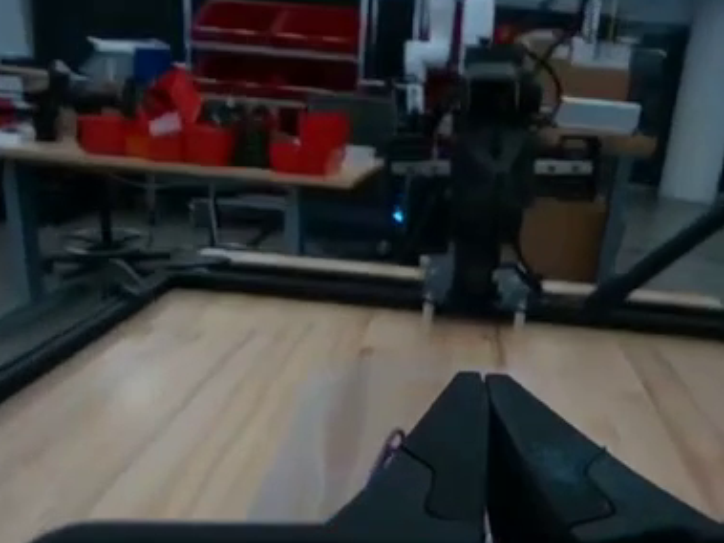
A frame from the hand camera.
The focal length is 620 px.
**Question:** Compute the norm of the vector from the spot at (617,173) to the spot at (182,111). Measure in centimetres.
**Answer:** 171 centimetres.

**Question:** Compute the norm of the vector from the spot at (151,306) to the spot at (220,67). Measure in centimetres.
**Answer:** 436 centimetres.

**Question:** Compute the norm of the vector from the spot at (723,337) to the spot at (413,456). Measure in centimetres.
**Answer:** 77 centimetres.

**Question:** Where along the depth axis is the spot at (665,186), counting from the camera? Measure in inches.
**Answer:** 211 inches.

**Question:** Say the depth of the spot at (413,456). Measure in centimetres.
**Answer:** 7 centimetres.

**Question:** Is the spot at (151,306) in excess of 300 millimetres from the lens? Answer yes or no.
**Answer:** Yes.

